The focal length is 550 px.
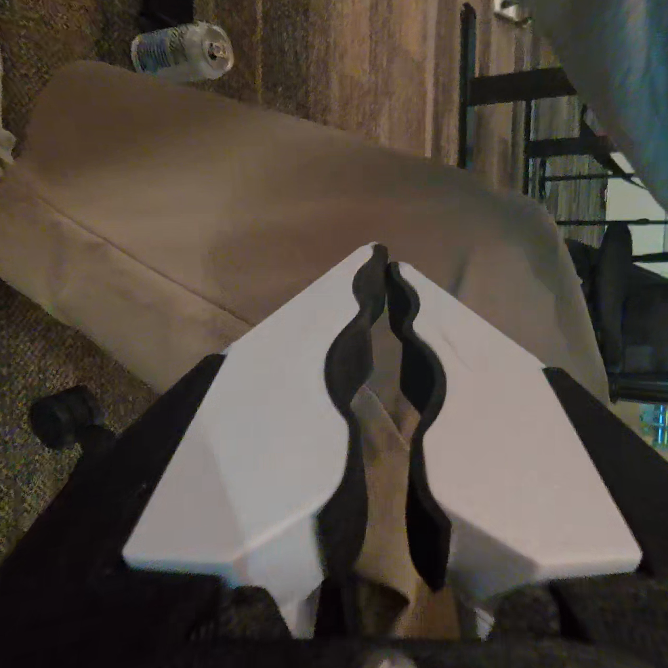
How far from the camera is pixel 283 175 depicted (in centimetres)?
20.5

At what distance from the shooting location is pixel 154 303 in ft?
0.732

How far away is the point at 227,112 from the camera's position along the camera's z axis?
227 mm

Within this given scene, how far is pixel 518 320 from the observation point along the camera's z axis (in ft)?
0.554

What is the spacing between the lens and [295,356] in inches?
3.88

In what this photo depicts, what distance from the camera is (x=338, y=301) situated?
111 mm

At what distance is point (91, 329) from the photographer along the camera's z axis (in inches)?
10.73

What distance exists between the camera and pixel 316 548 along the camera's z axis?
7.0cm

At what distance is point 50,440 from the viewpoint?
660mm

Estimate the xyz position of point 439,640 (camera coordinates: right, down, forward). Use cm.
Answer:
(1.1, 3.0, 5.4)
